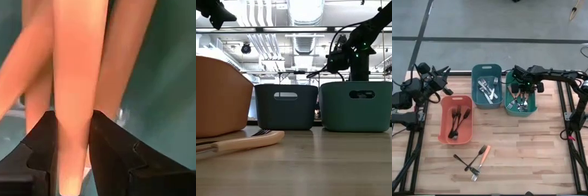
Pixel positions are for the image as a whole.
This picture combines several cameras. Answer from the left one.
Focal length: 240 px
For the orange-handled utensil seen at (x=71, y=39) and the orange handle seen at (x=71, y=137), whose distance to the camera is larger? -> the orange handle
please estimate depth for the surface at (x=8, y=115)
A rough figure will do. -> 5 in
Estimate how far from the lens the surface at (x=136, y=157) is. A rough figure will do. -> 3 in
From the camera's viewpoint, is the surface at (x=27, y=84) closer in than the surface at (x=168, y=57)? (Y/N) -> Y
